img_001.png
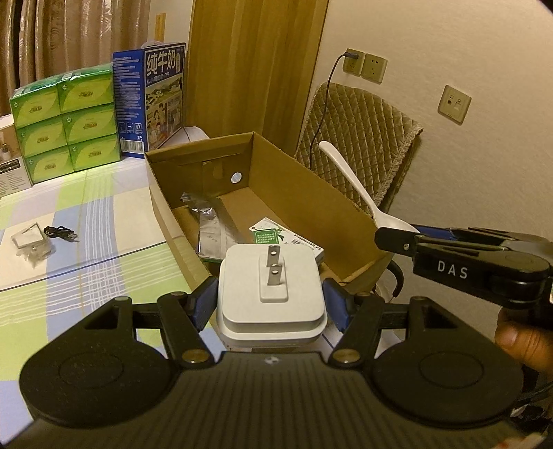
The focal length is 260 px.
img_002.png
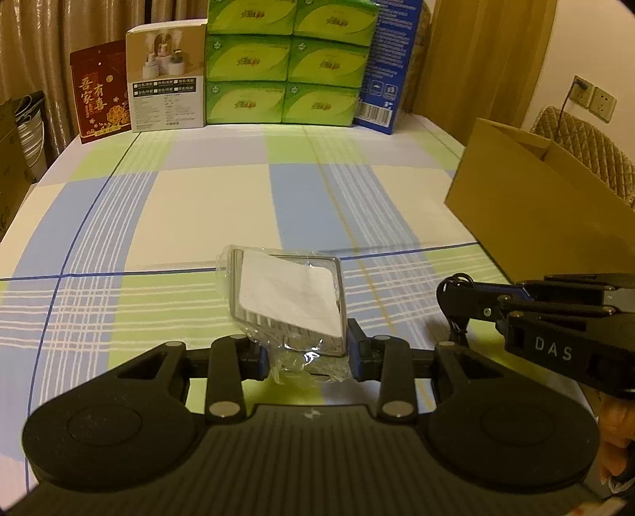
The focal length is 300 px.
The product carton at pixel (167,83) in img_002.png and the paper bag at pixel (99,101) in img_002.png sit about 12 cm from each other.
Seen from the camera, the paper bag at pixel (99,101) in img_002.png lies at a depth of 34 cm.
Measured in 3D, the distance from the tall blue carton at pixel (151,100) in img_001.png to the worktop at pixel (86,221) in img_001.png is 32 cm.
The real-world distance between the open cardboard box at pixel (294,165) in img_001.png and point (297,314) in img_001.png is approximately 32 cm.
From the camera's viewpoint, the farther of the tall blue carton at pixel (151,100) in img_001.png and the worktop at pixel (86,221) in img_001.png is the tall blue carton.
